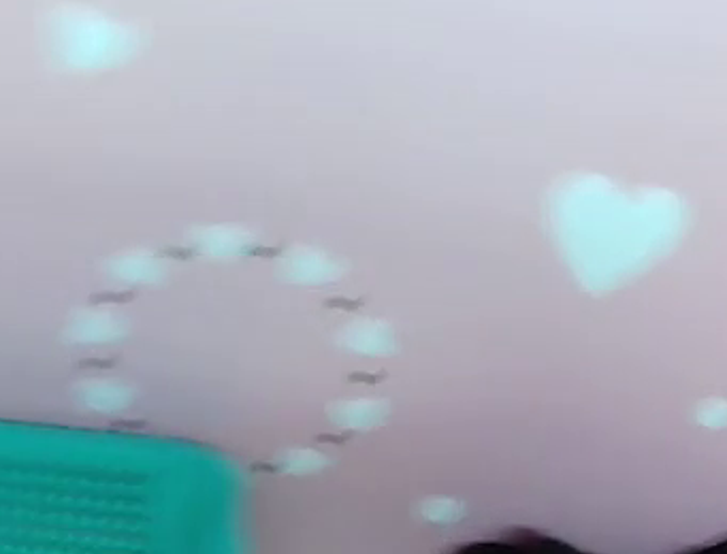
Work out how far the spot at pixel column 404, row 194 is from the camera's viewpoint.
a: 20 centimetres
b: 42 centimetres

b: 42 centimetres

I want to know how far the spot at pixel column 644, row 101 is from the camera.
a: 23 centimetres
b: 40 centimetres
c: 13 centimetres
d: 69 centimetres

b: 40 centimetres

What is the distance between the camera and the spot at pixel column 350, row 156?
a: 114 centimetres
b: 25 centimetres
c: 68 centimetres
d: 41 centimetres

d: 41 centimetres

